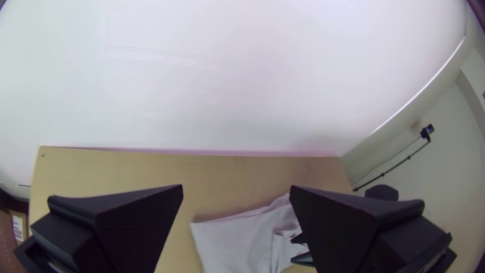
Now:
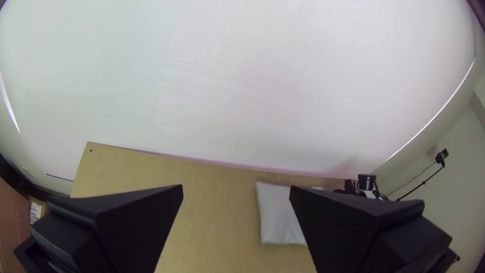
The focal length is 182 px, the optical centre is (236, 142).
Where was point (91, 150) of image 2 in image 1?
[43, 155]
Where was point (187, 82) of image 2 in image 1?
[121, 63]
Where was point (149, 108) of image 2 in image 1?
[89, 101]
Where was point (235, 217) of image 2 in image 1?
[203, 212]
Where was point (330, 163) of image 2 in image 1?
[309, 141]
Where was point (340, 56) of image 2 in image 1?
[314, 16]
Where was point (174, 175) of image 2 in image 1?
[129, 172]
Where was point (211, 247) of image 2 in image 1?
[179, 250]
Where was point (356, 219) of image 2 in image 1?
on the gripper
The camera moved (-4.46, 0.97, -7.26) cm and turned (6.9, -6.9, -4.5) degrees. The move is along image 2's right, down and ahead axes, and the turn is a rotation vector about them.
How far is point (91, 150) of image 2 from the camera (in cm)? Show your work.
Match in image 1: (43, 155)
Lens distortion: too large to triangulate
Depth by eye ≈ 38.1 cm
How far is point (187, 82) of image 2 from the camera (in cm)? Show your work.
Match in image 1: (121, 63)
Lens distortion: too large to triangulate
Depth by eye ≈ 32.4 cm
